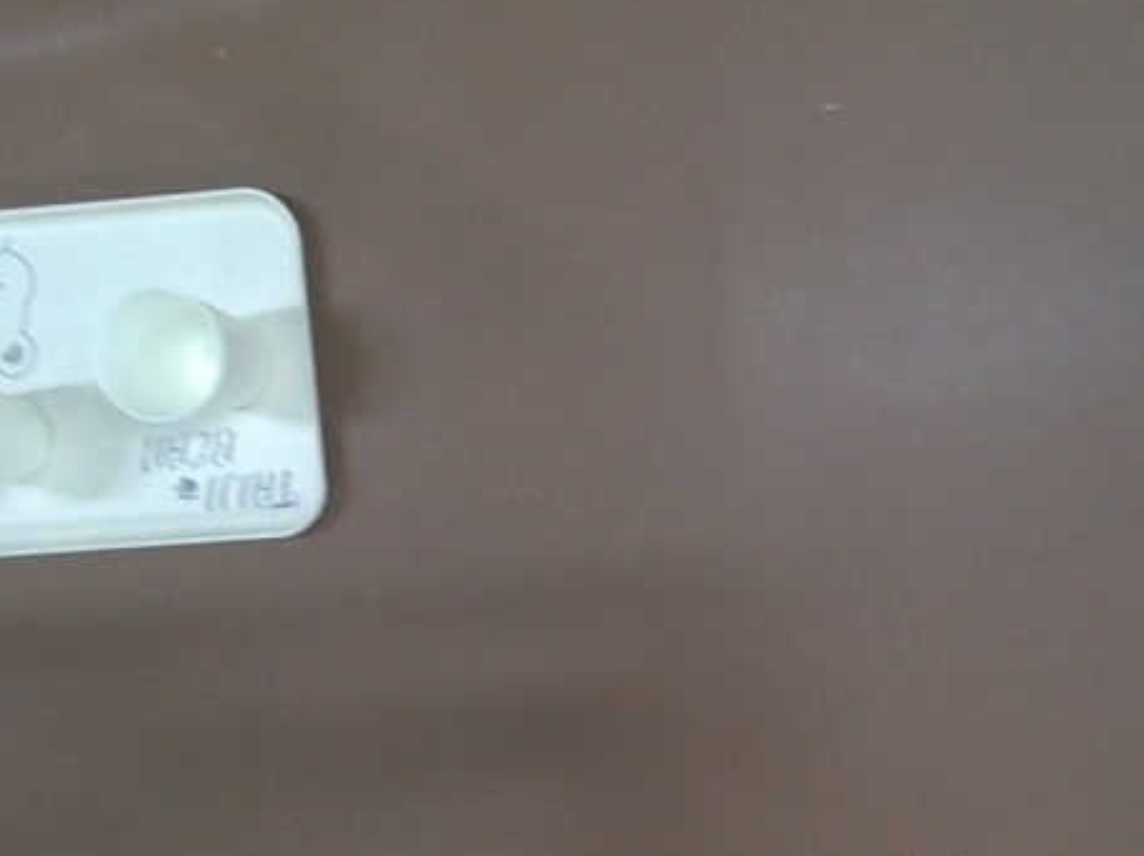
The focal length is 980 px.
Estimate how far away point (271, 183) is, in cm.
61.7
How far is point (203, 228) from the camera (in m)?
0.62
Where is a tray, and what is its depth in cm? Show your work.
Position in the image: (238, 475)
Opposite edges: (80, 205), (104, 550)
Size in pixels = √((104 - 80)² + (550 - 205)²) = 346 px
Actual size ≈ 22.3 cm
Distance from the camera = focal length · actual size / size in pixels = 980 · 22.3 / 346 = 63.2 cm
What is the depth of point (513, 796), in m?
0.65
